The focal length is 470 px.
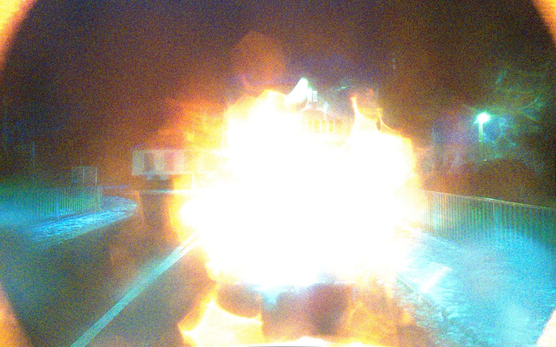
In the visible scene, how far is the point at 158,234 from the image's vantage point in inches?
455

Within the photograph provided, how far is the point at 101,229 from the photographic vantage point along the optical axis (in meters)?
13.0

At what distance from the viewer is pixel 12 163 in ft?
75.4

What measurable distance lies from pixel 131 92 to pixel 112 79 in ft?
31.5

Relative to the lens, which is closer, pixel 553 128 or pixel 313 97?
pixel 553 128

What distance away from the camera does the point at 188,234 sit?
1146cm

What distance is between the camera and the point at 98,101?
230 feet

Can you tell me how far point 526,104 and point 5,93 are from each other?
21502mm

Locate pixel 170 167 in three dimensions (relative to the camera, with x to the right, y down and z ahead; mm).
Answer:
(-12080, -307, 50460)

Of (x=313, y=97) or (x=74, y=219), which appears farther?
(x=313, y=97)

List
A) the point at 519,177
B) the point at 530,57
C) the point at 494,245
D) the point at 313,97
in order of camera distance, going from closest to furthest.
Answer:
the point at 494,245
the point at 519,177
the point at 530,57
the point at 313,97

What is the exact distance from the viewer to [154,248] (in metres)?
9.32

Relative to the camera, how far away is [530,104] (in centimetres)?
1341

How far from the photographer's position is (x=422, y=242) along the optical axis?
9.29 metres

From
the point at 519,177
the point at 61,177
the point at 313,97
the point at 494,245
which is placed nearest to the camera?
the point at 494,245

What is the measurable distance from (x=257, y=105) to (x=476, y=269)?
44.5 meters

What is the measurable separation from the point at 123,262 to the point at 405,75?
864 centimetres

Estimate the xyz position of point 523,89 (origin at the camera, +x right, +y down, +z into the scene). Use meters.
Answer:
(8.57, -2.75, 16.65)

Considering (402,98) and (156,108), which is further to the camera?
(156,108)

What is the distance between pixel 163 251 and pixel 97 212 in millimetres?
8133

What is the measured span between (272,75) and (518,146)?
41.8 metres

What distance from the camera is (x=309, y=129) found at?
49.4 metres

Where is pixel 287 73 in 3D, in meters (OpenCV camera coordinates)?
(0.51, -10.30, 52.07)
